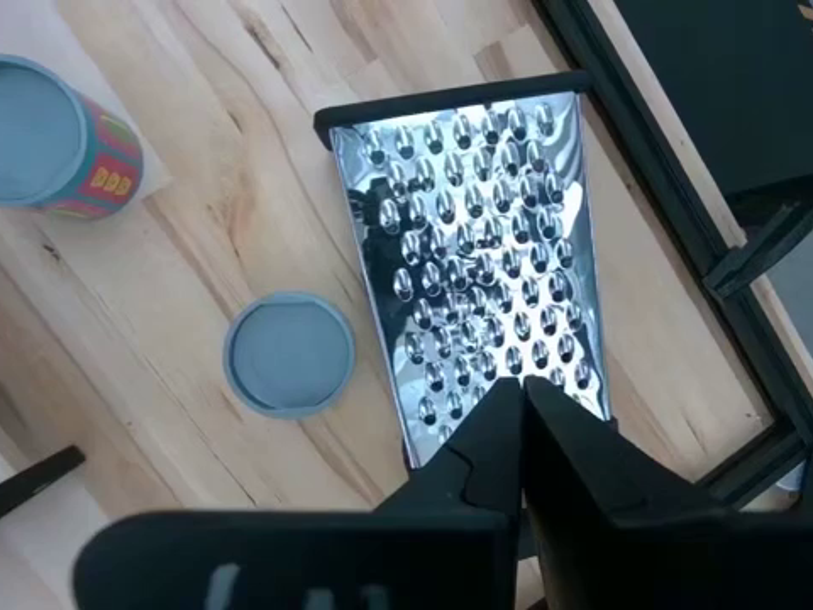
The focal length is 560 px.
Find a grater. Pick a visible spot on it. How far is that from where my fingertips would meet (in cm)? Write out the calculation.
Where the fingertips would meet: pixel (525, 402), depth ≈ 10.9 cm
Grater: pixel (458, 158), depth ≈ 25.1 cm
Ahead = object depth − fingertip depth = 25.1 − 10.9 = 14.2 cm
Right of the fingertips ≈ -1.6 cm
Down from the fingertips ≈ -8.6 cm
Total distance = √(ahead² + right² + down²) = √(14.2² + (-1.6)² + (-8.6)²) = 16.7 cm
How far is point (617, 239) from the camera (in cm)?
34.1
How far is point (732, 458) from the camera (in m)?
0.358
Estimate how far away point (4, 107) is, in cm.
24.2
